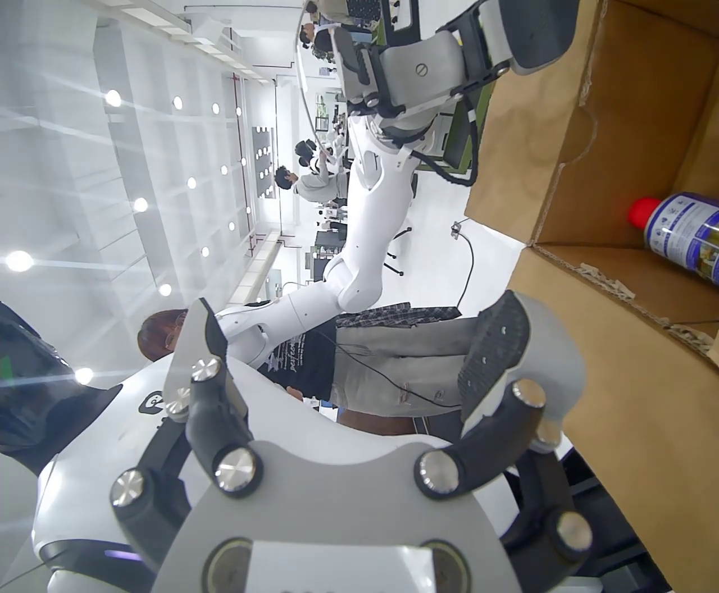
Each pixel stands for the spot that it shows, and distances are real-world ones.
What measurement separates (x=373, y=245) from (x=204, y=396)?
379mm

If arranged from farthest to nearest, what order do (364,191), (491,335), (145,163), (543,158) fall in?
(145,163)
(364,191)
(543,158)
(491,335)

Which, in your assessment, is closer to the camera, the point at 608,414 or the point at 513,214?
the point at 608,414

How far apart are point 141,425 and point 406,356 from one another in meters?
0.80

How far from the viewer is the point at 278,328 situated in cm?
57.1

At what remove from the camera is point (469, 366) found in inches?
3.81

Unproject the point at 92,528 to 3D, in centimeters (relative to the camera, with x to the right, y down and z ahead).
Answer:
(-24.0, 22.1, 22.1)

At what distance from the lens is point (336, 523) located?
4.9 centimetres

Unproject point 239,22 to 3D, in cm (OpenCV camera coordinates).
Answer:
(-187.0, -455.4, 417.5)

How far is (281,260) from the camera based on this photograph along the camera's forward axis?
6.07 m

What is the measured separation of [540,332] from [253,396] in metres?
0.39

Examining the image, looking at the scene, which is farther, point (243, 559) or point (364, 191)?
point (364, 191)

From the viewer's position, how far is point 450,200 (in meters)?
2.10

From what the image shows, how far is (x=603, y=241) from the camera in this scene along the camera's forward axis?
0.956 feet

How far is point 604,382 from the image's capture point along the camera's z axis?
19.5 centimetres

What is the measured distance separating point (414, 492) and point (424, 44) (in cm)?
25.0

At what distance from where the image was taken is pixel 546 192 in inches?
10.29

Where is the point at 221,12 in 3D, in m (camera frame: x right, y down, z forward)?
(-2.144, -4.665, 4.064)

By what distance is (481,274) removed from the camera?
164.3 cm

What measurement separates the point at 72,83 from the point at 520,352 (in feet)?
18.62

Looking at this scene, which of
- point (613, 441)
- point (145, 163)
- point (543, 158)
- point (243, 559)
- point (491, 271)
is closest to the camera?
point (243, 559)

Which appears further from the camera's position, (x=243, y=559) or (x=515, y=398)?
(x=515, y=398)

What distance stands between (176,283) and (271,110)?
4.32m
